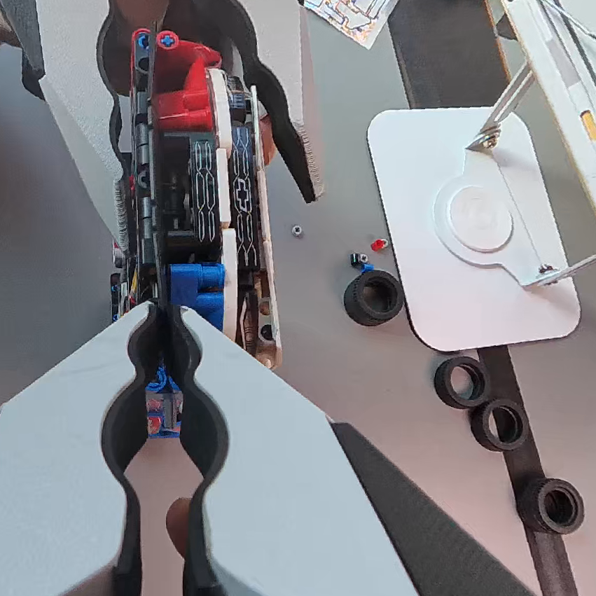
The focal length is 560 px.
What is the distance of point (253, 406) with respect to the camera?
0.098 meters

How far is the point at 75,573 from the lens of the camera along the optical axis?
0.202ft

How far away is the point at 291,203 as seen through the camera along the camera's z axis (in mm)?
507

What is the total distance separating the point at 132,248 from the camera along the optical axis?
0.616ft

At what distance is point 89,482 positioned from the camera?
0.076 meters

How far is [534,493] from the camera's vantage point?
0.482 metres

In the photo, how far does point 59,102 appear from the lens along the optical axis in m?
0.183
